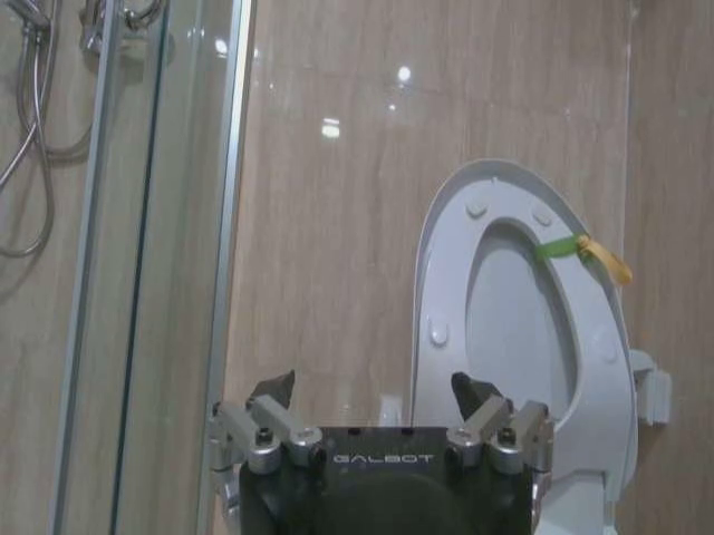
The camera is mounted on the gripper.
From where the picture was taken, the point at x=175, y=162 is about 0.614 metres away.
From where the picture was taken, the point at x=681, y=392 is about 0.820 metres away.
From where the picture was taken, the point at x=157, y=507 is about 0.715 metres away.
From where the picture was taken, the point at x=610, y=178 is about 1.027 metres away.
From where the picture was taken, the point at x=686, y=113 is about 0.865 metres away.
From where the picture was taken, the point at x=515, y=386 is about 0.680 metres away.
